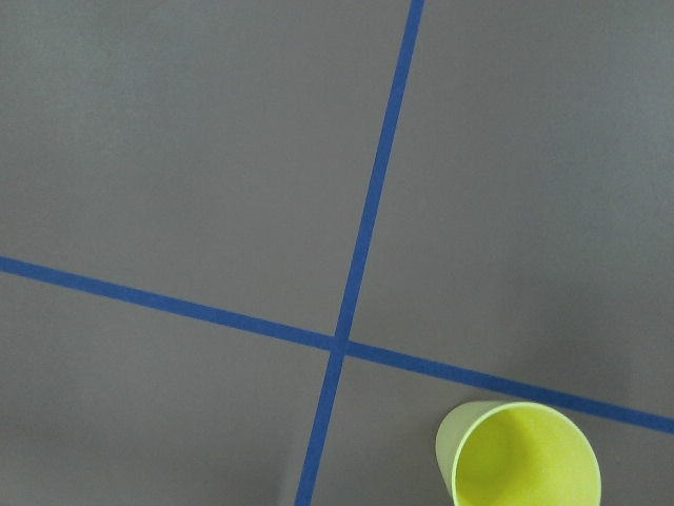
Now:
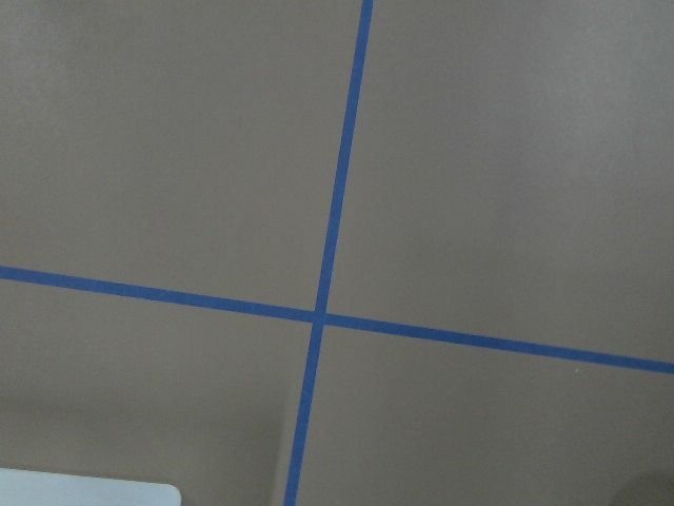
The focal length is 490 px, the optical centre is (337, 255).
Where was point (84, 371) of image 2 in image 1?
[53, 384]
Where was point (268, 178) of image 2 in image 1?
[292, 175]
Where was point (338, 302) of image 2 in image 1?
[363, 328]
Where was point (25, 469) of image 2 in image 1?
out of view
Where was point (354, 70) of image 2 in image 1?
[403, 58]
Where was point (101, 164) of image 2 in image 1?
[106, 148]
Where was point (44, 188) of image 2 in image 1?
[40, 169]
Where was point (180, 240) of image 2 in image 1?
[183, 239]
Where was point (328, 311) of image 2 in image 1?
[350, 339]
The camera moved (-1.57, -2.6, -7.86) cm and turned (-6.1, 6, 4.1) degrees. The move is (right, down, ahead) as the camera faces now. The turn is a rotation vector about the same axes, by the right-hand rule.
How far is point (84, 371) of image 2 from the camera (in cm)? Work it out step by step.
Same point in image 1: (53, 384)
Lens distortion: small
Corrected for the turn = (53, 384) rotated by (6.1, -6, -4.1) degrees = (-3, 359)
Disparity in x = -3 − 84 = -87 px
Pixels from centre = -3 − 337 = -340 px
Depth = (focal length × move right − pixels from centre × move ahead) / disparity = (490 × (-1.57) − (-340) × (-7.86)) / (-87) = (-769.3 − 2672.4) / (-87) = -3441.7 / (-87) = 39.6 cm
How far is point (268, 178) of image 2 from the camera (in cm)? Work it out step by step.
Same point in image 1: (292, 175)
Lens distortion: small
Corrected for the turn = (292, 175) rotated by (6.1, -6, -4.1) degrees = (230, 124)
Disparity in y = 124 − 178 = -54 px
Pixels from centre = 124 − 255 = -131 px
Depth = (focal length × move down − pixels from centre × move ahead) / disparity = (490 × (-2.6) − (-131) × (-7.86)) / (-54) = (-1274 − 1029.66) / (-54) = -2303.66 / (-54) = 42.7 cm
